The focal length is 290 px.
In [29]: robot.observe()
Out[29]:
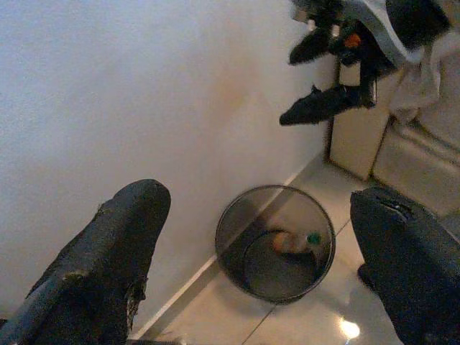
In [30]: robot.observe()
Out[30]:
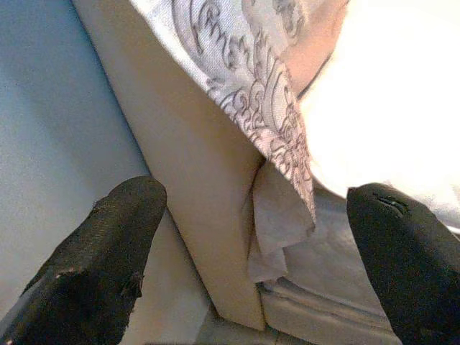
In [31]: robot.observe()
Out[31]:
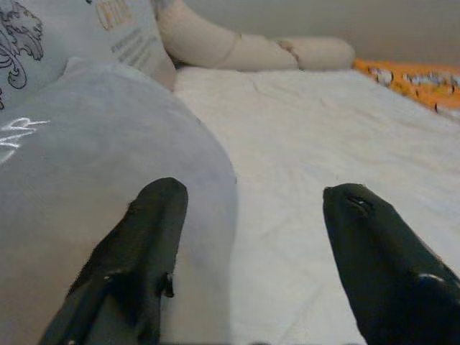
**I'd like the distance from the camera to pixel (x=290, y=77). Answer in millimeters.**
968

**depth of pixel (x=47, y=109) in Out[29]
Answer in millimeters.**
291

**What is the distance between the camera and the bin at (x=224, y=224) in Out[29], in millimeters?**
728

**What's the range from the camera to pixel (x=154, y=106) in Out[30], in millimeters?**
309

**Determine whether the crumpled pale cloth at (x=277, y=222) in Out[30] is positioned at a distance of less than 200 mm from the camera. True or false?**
false

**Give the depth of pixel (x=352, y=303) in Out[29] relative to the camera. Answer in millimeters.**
783

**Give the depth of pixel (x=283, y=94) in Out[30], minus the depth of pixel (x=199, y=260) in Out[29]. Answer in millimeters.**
-496

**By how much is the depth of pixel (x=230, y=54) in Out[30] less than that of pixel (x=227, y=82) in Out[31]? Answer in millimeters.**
689

